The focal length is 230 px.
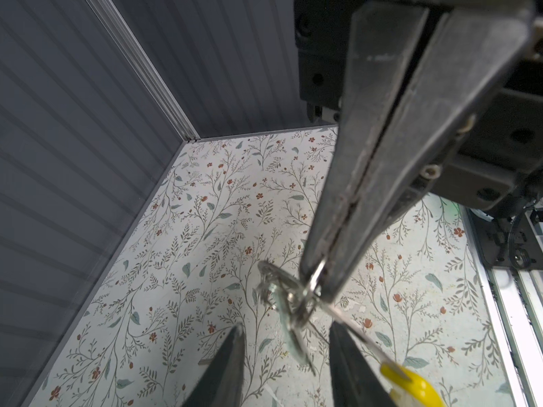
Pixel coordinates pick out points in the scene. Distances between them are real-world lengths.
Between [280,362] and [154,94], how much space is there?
0.731 metres

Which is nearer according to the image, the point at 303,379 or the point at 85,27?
the point at 303,379

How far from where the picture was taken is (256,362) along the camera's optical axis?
34.2cm

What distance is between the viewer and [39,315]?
0.472 meters

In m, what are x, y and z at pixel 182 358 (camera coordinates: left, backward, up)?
(0.142, -0.380, -0.235)

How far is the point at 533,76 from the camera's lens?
7.0 centimetres

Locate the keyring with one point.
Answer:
(408, 384)

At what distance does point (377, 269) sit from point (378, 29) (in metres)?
0.357

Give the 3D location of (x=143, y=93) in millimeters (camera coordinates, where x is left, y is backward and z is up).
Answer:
(361, -677, 294)

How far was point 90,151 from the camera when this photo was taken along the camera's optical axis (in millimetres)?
552

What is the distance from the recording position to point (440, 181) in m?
0.099

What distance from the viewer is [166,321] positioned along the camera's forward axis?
1.403ft

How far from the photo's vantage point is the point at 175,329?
1.353ft

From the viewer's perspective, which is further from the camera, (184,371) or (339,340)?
(184,371)

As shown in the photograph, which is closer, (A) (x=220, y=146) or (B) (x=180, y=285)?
(B) (x=180, y=285)

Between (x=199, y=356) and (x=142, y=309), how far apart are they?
0.535 ft

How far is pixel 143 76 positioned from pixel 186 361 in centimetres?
67.7

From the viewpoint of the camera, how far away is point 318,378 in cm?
30.5
